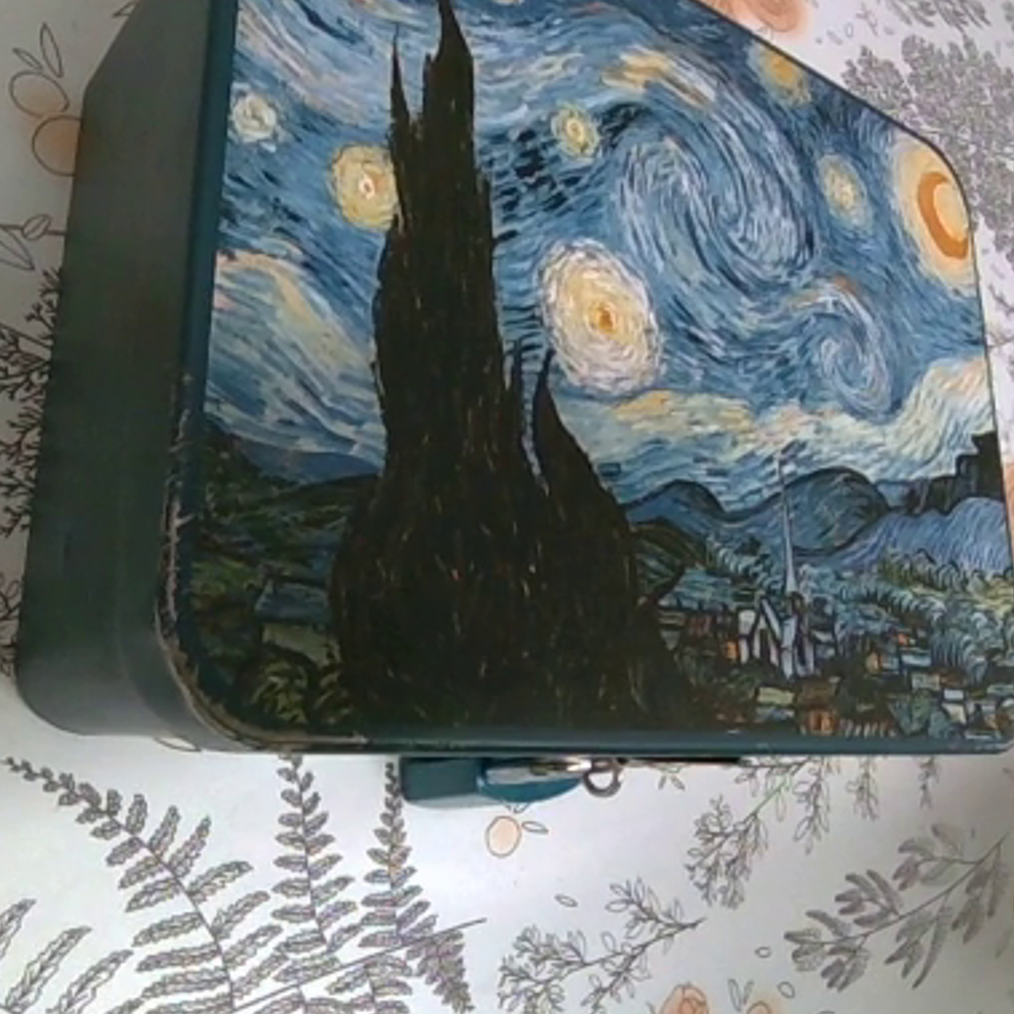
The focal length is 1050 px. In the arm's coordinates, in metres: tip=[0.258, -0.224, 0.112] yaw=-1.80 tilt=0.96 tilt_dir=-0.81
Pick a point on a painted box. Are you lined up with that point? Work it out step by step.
Painted box: at (520, 399)
Going straight down, the gripper lands at: (128, 833)
Gap right in the picture: about 0.021 m
Gap up in the picture: about 0.055 m
Picture right, in the arm's axes = (cos(yaw), sin(yaw)) = (cos(-1.80), sin(-1.80)) = (-0.227, -0.974)
Picture up, in the arm's axes = (-sin(yaw), cos(yaw)) = (0.974, -0.227)
Move = gap right * picture right + gap up * picture up = 0.021 * (-0.227, -0.974) + 0.055 * (0.974, -0.227) = (0.049, -0.033) m
New position = tip + move = (0.258, -0.224) + (0.049, -0.033) = (0.307, -0.257) m
Length of the move = sqrt(0.049^2 + (-0.033)^2) = 0.059 m
Lined up (within 0.02 m)? 0.059 >= 0.02, so no
